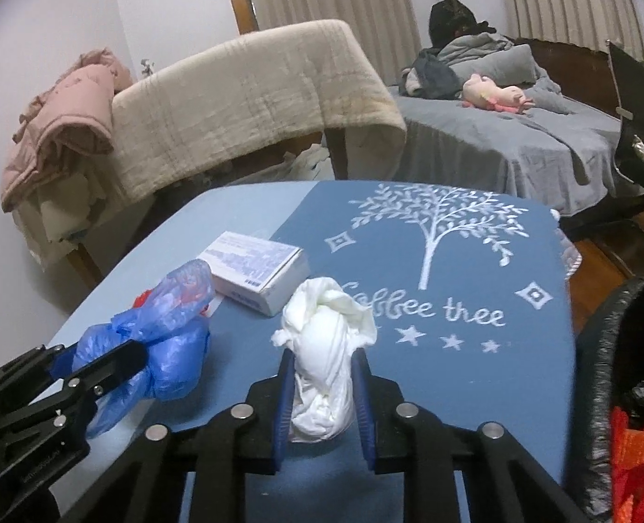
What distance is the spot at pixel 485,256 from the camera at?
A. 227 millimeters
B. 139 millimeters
A
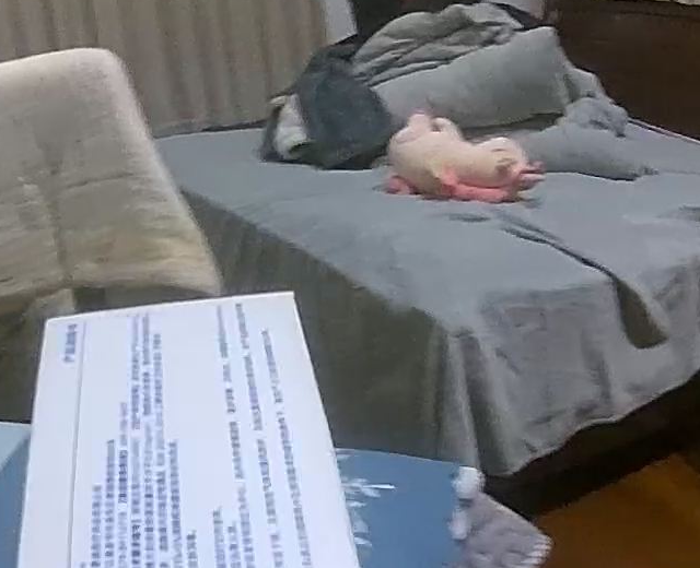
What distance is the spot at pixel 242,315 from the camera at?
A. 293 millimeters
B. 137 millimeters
B
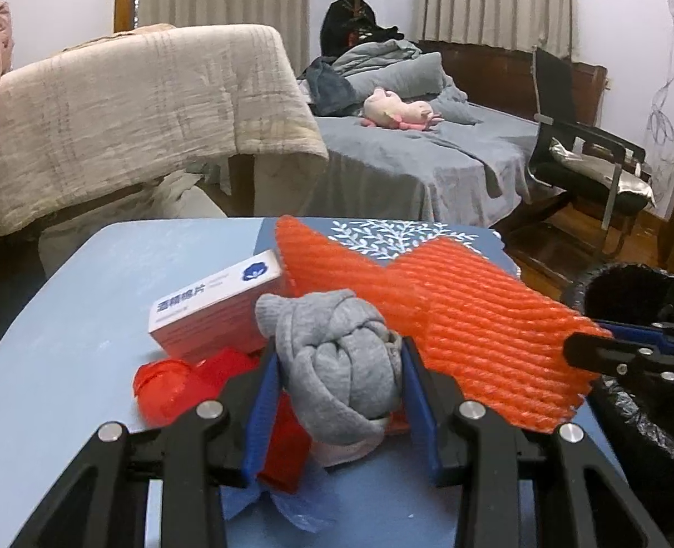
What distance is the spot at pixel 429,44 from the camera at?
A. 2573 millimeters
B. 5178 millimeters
A
